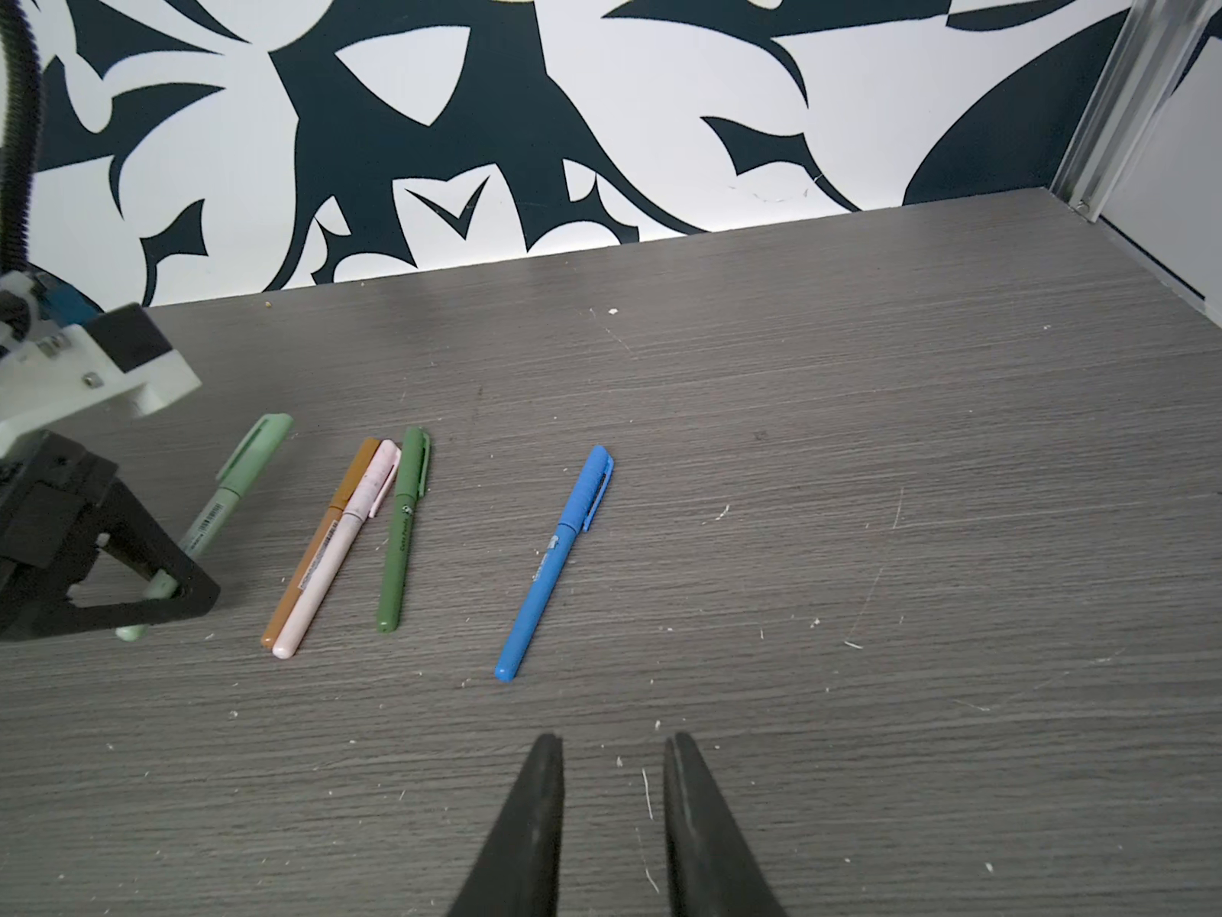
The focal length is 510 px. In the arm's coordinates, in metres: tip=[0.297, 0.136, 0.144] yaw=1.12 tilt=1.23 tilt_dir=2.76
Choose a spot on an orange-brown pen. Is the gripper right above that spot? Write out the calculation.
Orange-brown pen: pixel (371, 444)
Spot straight below the gripper: (678, 870)
Gap right in the picture ≈ -0.188 m
Gap up in the picture ≈ 0.226 m
Picture right, in the arm's axes = (cos(yaw), sin(yaw)) = (cos(1.12), sin(1.12)) = (0.436, 0.900)
Picture up, in the arm's axes = (-sin(yaw), cos(yaw)) = (-0.900, 0.436)
Move = gap right · picture right + gap up · picture up = -0.188 · (0.436, 0.900) + 0.226 · (-0.900, 0.436) = (-0.285, -0.071) m
Target = tip + move = (0.297, 0.136) + (-0.285, -0.071) = (0.012, 0.065) m
Distance to move = √((-0.285)² + (-0.071)²) = 0.294 m
Lined up (within 0.02 m)? 0.294 ≥ 0.02, so no
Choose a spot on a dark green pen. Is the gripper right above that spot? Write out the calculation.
Dark green pen: pixel (417, 441)
Spot straight below the gripper: (678, 870)
Gap right in the picture ≈ -0.155 m
Gap up in the picture ≈ 0.224 m
Picture right, in the arm's axes = (cos(yaw), sin(yaw)) = (cos(1.12), sin(1.12)) = (0.436, 0.900)
Picture up, in the arm's axes = (-sin(yaw), cos(yaw)) = (-0.900, 0.436)
Move = gap right · picture right + gap up · picture up = -0.155 · (0.436, 0.900) + 0.224 · (-0.900, 0.436) = (-0.269, -0.042) m
Target = tip + move = (0.297, 0.136) + (-0.269, -0.042) = (0.028, 0.094) m
Distance to move = √((-0.269)² + (-0.042)²) = 0.272 m
Lined up (within 0.02 m)? 0.272 ≥ 0.02, so no
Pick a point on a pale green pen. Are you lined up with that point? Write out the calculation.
Pale green pen: pixel (264, 437)
Spot straight below the gripper: (678, 870)
Gap right in the picture ≈ -0.239 m
Gap up in the picture ≈ 0.211 m
Picture right, in the arm's axes = (cos(yaw), sin(yaw)) = (cos(1.12), sin(1.12)) = (0.436, 0.900)
Picture up, in the arm's axes = (-sin(yaw), cos(yaw)) = (-0.900, 0.436)
Move = gap right · picture right + gap up · picture up = -0.239 · (0.436, 0.900) + 0.211 · (-0.900, 0.436) = (-0.294, -0.123) m
Target = tip + move = (0.297, 0.136) + (-0.294, -0.123) = (0.003, 0.013) m
Distance to move = √((-0.294)² + (-0.123)²) = 0.319 m
Lined up (within 0.02 m)? 0.319 ≥ 0.02, so no
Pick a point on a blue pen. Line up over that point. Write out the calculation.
Blue pen: pixel (596, 475)
Spot straight below the gripper: (678, 870)
Gap right in the picture ≈ -0.032 m
Gap up in the picture ≈ 0.179 m
Picture right, in the arm's axes = (cos(yaw), sin(yaw)) = (cos(1.12), sin(1.12)) = (0.436, 0.900)
Picture up, in the arm's axes = (-sin(yaw), cos(yaw)) = (-0.900, 0.436)
Move = gap right · picture right + gap up · picture up = -0.032 · (0.436, 0.900) + 0.179 · (-0.900, 0.436) = (-0.175, 0.049) m
Target = tip + move = (0.297, 0.136) + (-0.175, 0.049) = (0.122, 0.185) m
Distance to move = √((-0.175)² + 0.049²) = 0.182 m
Lined up to begin with (within 0.02 m)? 0.182 ≥ 0.02, so no
